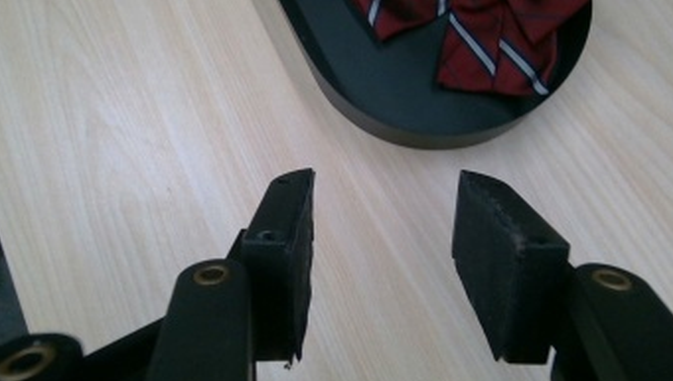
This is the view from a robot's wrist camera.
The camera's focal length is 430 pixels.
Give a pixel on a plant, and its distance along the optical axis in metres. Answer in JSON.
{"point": null, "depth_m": null}

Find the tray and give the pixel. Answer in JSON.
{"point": [389, 83]}

